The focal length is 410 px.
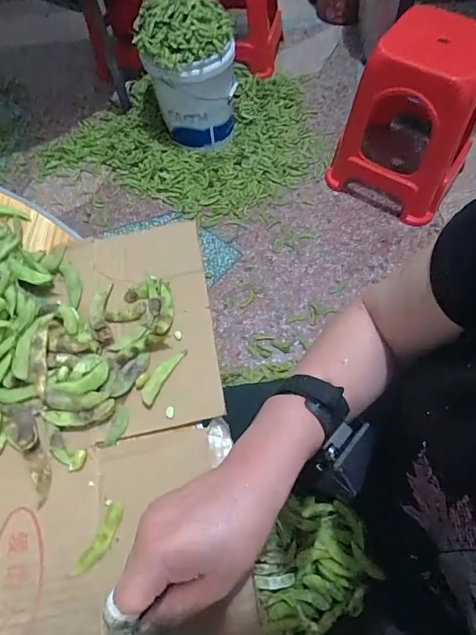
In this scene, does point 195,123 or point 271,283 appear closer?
point 271,283

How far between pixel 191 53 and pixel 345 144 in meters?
0.527

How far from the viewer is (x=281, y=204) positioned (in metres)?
1.380

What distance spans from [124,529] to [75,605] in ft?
0.193

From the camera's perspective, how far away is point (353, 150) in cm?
125.1

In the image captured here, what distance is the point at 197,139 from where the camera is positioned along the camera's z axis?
1446 mm

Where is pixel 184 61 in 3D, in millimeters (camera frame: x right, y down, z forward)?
(-157, -752, 1177)

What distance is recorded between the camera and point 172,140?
1.444 meters

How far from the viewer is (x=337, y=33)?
1.775 meters

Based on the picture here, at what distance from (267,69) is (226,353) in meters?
1.288

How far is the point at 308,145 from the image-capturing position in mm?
1479

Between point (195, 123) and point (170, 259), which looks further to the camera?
point (195, 123)

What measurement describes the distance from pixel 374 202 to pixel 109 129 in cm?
98.3

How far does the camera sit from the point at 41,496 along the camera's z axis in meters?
0.361

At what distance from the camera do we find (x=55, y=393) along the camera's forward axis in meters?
0.381

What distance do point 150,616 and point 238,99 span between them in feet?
5.308

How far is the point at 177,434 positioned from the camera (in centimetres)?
37.8

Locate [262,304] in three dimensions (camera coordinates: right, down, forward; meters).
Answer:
(0.073, -0.041, 1.222)

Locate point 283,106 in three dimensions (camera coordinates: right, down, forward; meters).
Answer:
(0.179, -0.827, 1.566)

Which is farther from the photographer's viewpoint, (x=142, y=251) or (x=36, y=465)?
(x=142, y=251)

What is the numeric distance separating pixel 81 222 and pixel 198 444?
46.45 inches

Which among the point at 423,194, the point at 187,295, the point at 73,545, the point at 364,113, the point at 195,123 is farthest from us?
the point at 195,123

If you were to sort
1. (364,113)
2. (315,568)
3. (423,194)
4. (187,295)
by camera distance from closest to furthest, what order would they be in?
(187,295)
(315,568)
(364,113)
(423,194)
